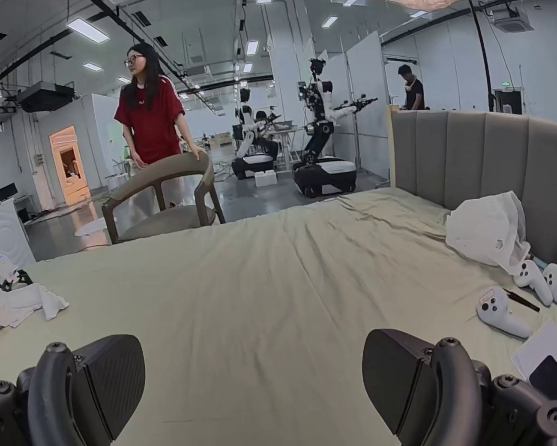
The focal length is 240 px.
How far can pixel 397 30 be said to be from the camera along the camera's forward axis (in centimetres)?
552.2

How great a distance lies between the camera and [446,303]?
398 mm

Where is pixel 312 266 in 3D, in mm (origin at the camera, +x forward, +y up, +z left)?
(599, -107, -87)

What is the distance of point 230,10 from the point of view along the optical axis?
478.5 cm

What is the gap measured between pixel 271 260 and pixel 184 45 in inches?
312.15

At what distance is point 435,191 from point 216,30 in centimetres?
762.0

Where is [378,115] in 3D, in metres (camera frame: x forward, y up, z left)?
(2.523, 1.242, -1.189)

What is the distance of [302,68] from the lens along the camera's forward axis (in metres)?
5.005

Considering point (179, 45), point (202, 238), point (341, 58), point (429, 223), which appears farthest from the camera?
point (179, 45)

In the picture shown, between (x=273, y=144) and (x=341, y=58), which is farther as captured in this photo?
(x=273, y=144)

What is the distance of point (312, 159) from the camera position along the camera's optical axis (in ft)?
8.710

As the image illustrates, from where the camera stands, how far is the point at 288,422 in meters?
0.255

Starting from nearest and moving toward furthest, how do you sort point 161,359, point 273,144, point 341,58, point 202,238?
point 161,359 → point 202,238 → point 341,58 → point 273,144

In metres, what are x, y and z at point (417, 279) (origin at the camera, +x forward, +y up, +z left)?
(0.483, -0.125, -0.312)

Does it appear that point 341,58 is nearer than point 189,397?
No

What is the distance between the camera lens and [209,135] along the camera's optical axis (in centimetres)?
647.3

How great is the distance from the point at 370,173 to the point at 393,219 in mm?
2660

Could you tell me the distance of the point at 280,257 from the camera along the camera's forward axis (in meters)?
0.663

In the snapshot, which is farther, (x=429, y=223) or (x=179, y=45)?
(x=179, y=45)

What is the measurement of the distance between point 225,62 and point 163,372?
793.5 centimetres

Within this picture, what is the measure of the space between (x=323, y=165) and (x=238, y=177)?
1956 millimetres

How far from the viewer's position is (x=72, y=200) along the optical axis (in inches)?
205.41

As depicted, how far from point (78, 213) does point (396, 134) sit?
18.838 ft
